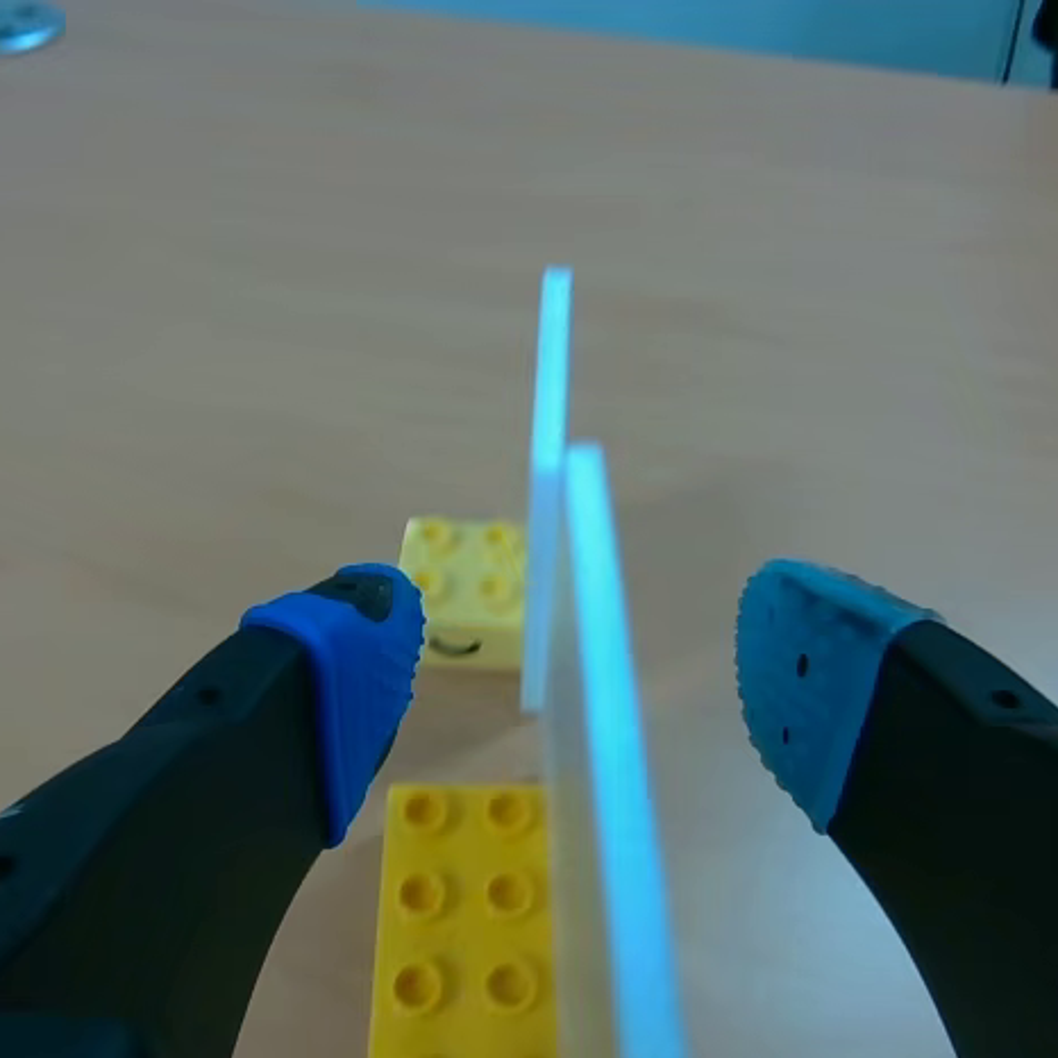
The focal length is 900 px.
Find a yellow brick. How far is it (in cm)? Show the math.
Pixel: (464, 1004)
Endpoints: (378, 937), (550, 937)
Apparent span = 550 − 378 = 172 px
Real span ≈ 2.7 cm
Depth = focal length × real span / apparent span = 900 × 2.7 / 172 = 14.1 cm
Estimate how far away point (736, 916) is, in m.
0.180
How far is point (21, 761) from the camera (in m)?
0.194
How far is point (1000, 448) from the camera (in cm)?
27.2
